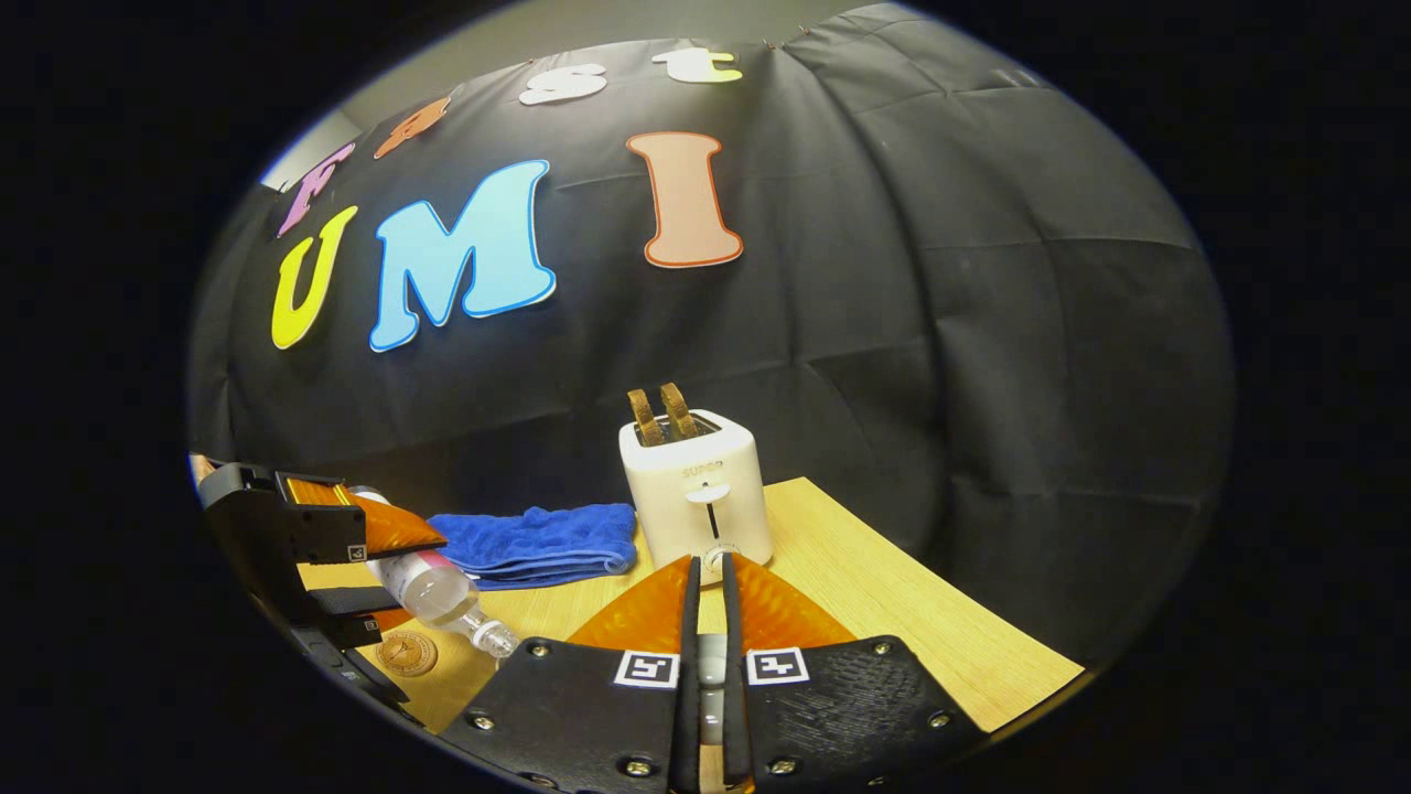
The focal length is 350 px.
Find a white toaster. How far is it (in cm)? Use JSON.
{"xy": [692, 475], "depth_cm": 28.9}
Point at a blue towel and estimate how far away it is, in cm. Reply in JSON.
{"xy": [536, 549], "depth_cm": 37.1}
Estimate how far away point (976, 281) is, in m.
0.355
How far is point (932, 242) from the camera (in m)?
0.395
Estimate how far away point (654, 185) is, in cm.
46.4
